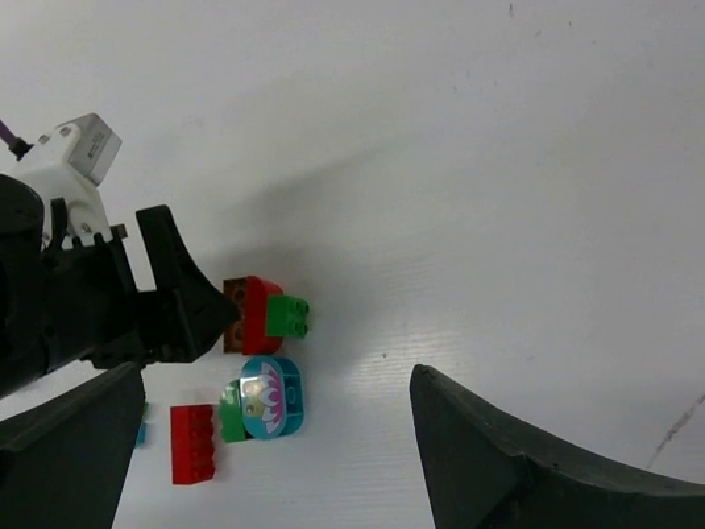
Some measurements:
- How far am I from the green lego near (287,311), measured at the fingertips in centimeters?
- 24.3 cm
